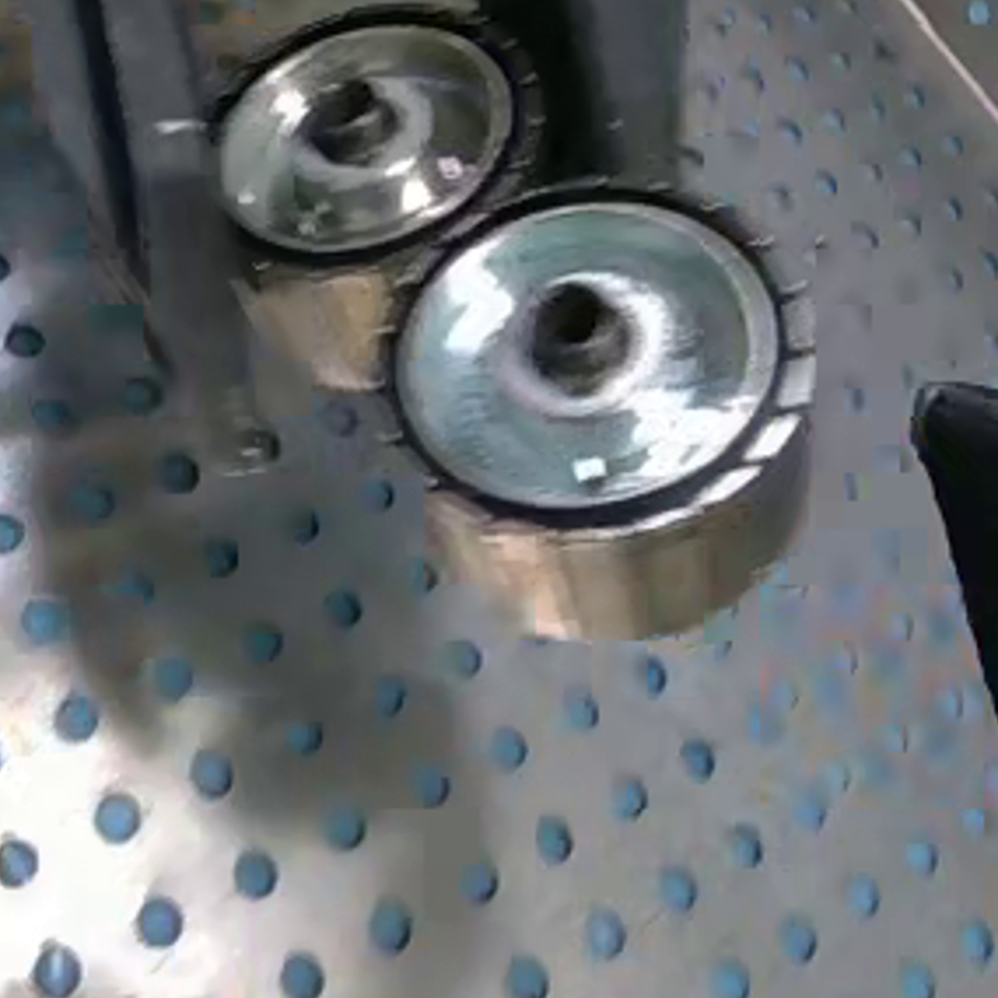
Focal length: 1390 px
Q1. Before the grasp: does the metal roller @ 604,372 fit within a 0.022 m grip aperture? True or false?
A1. false

